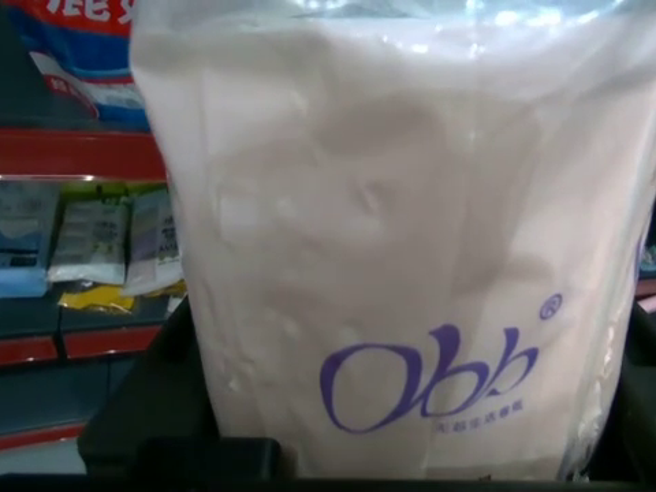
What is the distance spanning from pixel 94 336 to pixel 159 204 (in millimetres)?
220

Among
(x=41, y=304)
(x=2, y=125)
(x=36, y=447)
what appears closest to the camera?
(x=2, y=125)

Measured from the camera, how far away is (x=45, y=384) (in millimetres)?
971

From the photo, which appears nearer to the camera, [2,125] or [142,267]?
[2,125]

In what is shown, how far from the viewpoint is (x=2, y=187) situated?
70.0 cm

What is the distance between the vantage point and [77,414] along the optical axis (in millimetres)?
957

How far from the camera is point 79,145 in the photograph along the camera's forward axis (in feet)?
1.174

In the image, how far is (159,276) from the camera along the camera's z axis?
0.686 meters

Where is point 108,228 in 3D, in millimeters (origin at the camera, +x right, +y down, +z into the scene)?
(-341, -26, 727)

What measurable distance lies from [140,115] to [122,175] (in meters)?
0.052

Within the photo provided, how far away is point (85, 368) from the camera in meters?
0.996

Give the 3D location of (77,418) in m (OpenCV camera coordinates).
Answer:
(-0.507, 0.351, 0.951)

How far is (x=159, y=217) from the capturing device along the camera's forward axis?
730 mm

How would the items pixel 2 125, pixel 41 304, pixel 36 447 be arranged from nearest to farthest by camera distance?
pixel 2 125 → pixel 41 304 → pixel 36 447

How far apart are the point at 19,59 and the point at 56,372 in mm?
792

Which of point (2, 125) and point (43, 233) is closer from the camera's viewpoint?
point (2, 125)

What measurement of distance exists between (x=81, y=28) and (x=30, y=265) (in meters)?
0.476

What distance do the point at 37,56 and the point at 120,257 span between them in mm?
414

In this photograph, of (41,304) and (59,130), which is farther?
(41,304)

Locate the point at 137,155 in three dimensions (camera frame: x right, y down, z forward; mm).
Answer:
(-151, -72, 370)

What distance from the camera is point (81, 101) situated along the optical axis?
0.367 metres

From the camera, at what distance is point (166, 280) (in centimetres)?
68.7

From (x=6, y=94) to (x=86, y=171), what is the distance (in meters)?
0.077
